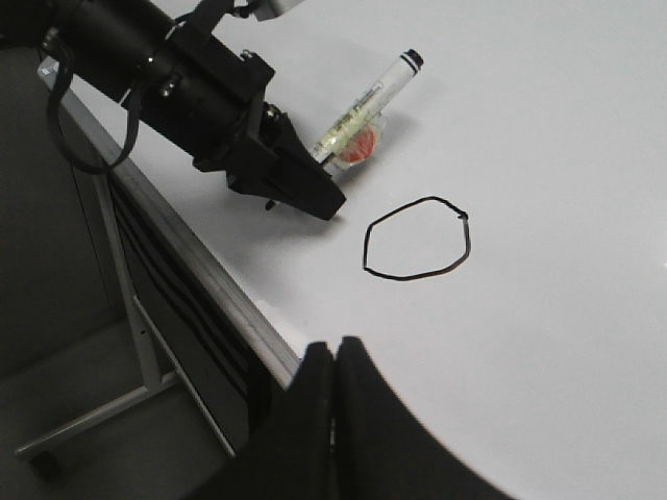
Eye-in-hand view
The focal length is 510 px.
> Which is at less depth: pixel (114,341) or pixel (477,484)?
pixel (477,484)
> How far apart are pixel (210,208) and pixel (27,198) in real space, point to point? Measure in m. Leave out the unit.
0.783
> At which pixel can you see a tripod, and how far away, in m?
Tripod not found
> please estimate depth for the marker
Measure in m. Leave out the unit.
0.353
